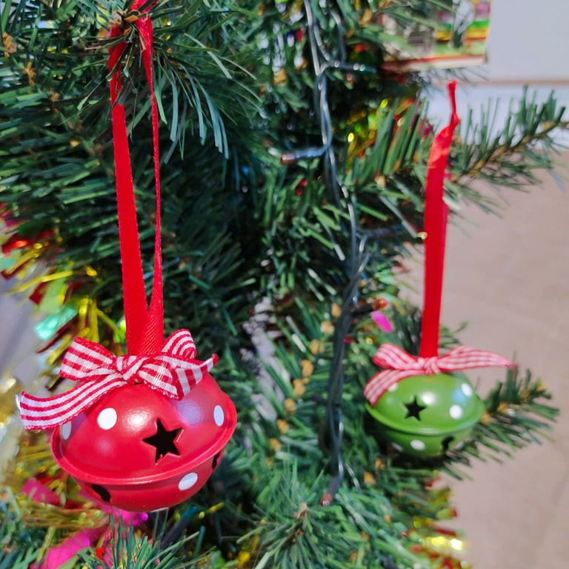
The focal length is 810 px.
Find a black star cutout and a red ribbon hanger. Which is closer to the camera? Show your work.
Black star cutout: at (163, 441), depth ≈ 27.0 cm
Red ribbon hanger: at (433, 285), depth ≈ 34.2 cm
Depths: 27.0 < 34.2
Closer: black star cutout
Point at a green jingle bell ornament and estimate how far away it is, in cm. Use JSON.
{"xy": [426, 378], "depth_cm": 34.3}
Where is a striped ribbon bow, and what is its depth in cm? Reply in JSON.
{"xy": [115, 375], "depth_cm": 27.5}
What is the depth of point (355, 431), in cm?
38.1
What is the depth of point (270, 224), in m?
0.384
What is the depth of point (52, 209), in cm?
34.0
